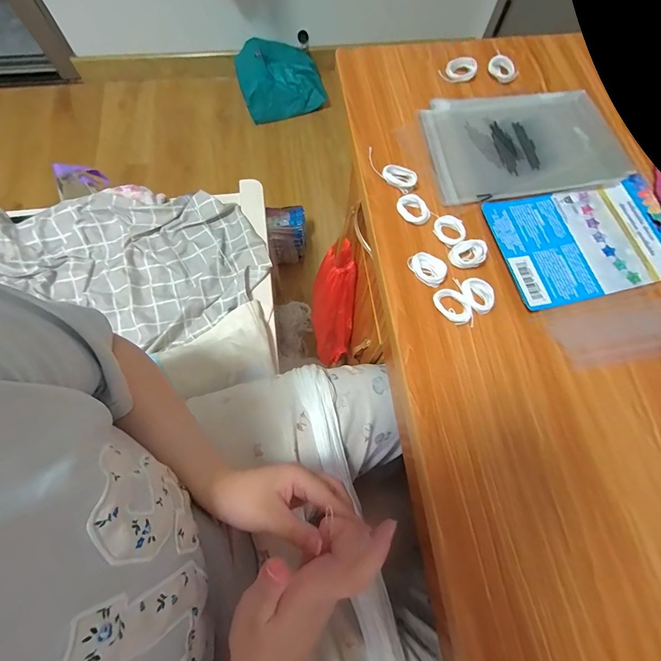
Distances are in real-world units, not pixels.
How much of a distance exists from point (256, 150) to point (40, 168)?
3.345 feet

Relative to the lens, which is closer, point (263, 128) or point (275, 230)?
point (275, 230)

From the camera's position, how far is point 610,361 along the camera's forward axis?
28.9 cm

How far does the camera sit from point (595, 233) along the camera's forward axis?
1.108ft

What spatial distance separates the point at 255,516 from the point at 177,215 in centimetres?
63.8

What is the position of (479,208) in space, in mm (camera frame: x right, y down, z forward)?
(150, -122, 338)

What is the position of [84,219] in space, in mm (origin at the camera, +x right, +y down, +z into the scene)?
(-502, -225, 687)

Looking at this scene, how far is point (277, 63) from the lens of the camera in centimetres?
136.9

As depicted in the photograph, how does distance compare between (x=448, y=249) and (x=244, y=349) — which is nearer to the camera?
(x=448, y=249)

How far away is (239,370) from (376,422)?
0.25 meters

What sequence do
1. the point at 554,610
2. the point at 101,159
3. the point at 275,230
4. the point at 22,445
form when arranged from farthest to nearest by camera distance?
the point at 101,159
the point at 275,230
the point at 554,610
the point at 22,445

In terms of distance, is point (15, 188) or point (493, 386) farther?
point (15, 188)

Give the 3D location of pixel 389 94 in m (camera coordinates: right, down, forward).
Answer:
(0.067, -0.271, 0.387)

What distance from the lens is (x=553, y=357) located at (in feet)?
0.96

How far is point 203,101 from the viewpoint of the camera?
4.599 feet

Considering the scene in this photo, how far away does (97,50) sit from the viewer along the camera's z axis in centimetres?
142.6

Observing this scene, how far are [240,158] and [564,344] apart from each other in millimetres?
1371

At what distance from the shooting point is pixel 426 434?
0.27 metres

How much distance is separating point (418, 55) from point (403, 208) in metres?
0.24

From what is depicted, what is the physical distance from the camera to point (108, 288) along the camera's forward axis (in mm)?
665

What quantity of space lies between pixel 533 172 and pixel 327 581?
0.42 metres

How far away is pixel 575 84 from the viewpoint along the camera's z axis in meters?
0.40

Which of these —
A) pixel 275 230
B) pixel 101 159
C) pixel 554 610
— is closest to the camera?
pixel 554 610
